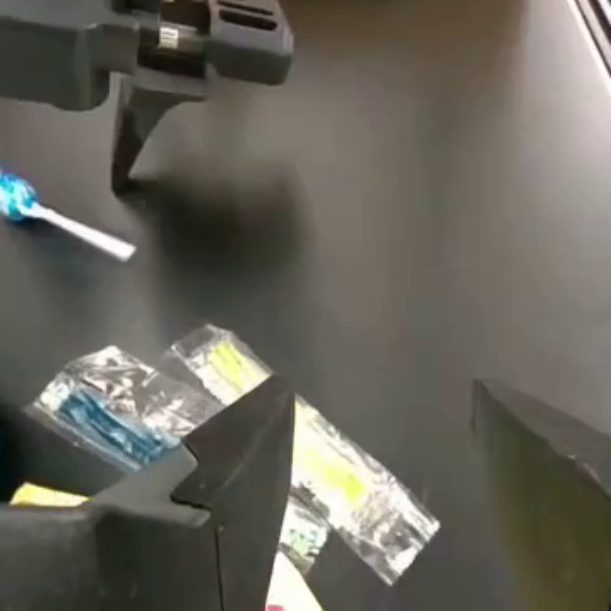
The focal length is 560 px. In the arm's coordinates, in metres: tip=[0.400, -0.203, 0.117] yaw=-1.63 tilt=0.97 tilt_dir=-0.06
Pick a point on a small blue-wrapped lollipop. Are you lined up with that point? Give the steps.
Small blue-wrapped lollipop: at (7, 192)
Where the gripper would land if lowered straight down: (363, 533)
Offset right in the picture ≈ -0.162 m
Offset up in the picture ≈ 0.143 m
Picture right, in the arm's axes = (cos(yaw), sin(yaw)) = (cos(-1.63), sin(-1.63)) = (-0.059, -0.998)
Picture up, in the arm's axes = (-sin(yaw), cos(yaw)) = (0.998, -0.059)
Move = offset right × picture right + offset up × picture up = -0.162 × (-0.059, -0.998) + 0.143 × (0.998, -0.059) = (0.152, 0.153) m
Goal = tip + move = (0.400, -0.203) + (0.152, 0.153) = (0.552, -0.050) m
Length of the move = √(0.152² + 0.153²) = 0.216 m
Lined up (within 0.02 m)? 0.216 ≥ 0.02, so no
